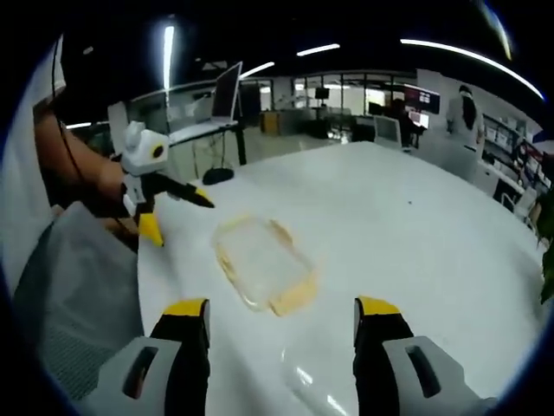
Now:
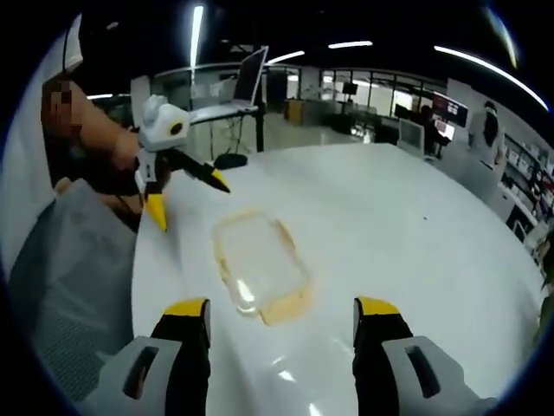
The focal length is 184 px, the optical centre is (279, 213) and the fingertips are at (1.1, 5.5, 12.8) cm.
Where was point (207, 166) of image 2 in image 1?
[189, 186]
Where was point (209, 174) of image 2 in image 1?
[193, 193]
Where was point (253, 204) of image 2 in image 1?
[246, 211]
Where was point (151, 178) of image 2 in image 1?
[140, 200]
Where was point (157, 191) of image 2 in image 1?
[148, 210]
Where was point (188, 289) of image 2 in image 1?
[187, 295]
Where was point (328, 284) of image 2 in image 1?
[331, 273]
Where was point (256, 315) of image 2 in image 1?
[266, 307]
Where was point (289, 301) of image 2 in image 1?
[297, 291]
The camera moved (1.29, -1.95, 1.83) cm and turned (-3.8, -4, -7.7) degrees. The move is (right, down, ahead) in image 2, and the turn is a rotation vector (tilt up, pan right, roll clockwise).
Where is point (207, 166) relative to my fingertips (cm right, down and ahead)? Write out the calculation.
Match in image 1: (189, 186)
Lens distortion: small
With the camera's turn undone = (189, 186) rotated by (3.8, 4, 7.7) degrees = (208, 164)
Disparity in y = 164 − 166 = -2 px, too small to triangulate
Depth by eye ≈ 29.5 cm
Right of the camera ≈ -12.6 cm
Down from the camera ≈ -8.1 cm
Offset = (right, down, depth) − fingertips = (-12.6, -8.1, 29.5) − (1.1, 5.5, 12.8) = (-13.7, -13.6, 16.7) cm
Between the fingers? no
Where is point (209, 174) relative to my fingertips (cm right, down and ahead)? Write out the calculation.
Match in image 1: (193, 193)
Lens distortion: too large to triangulate
Depth by eye ≈ 29.4 cm
Right of the camera ≈ -12.0 cm
Down from the camera ≈ -6.6 cm
Offset = (right, down, depth) − fingertips = (-12.0, -6.6, 29.4) − (1.1, 5.5, 12.8) = (-13.1, -12.1, 16.6) cm
Between the fingers? no
